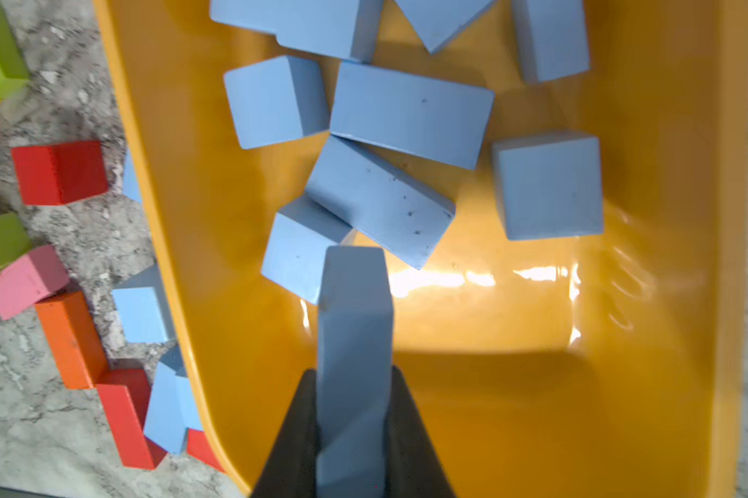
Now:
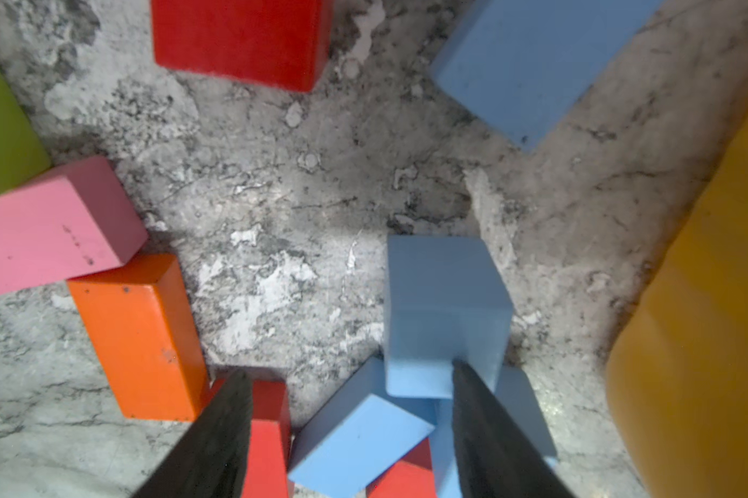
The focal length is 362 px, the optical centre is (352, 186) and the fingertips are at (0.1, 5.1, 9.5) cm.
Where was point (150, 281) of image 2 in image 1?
[60, 300]
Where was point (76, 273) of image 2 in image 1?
[36, 299]
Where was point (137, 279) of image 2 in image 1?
[56, 299]
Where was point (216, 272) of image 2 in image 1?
[99, 298]
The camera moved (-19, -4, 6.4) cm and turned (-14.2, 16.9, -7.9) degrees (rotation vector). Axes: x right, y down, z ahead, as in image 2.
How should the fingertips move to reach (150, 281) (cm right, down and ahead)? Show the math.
Match in image 1: (60, 300)
Lens distortion: small
Without the rotation = (60, 300) rotated by (14.2, -16.9, 7.9) degrees = (-172, 168)
Shift in x = -172 - 150 = -322 px
Pixels from centre = -172 - 352 = -524 px
Depth = (focal length · move right - pixels from centre · move ahead) / shift = (362 · (-19) - (-524) · 6.4) / (-322) = (-6878 - (-3353.6)) / (-322) = -3524.4 / (-322) = 10.9 cm
Right of the camera ≈ -6.1 cm
Down from the camera ≈ 2.7 cm
Offset = (right, down, depth) - fingertips = (-6.1, 2.7, 10.9) - (0.1, 5.1, 9.5) = (-6.2, -2.4, 1.4) cm
Is that point where the fingertips would close? no
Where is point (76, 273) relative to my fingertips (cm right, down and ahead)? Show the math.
Match in image 1: (36, 299)
Lens distortion: small
Without the rotation = (36, 299) rotated by (14.2, -16.9, 7.9) degrees = (-218, 163)
Shift in x = -218 - 76 = -294 px
Pixels from centre = -218 - 352 = -570 px
Depth = (focal length · move right - pixels from centre · move ahead) / shift = (362 · (-19) - (-570) · 6.4) / (-294) = (-6878 - (-3648)) / (-294) = -3230 / (-294) = 11.0 cm
Right of the camera = (x - centre x) · depth / focal length = (76 - 352) · 11.0 / 362 = -8.4 cm
Down from the camera = (y - centre y) · depth / focal length = (273 - 186) · 11.0 / 362 = 2.6 cm
Offset = (right, down, depth) - fingertips = (-8.4, 2.6, 11.0) - (0.1, 5.1, 9.5) = (-8.5, -2.5, 1.5) cm
Is that point where the fingertips would close? no
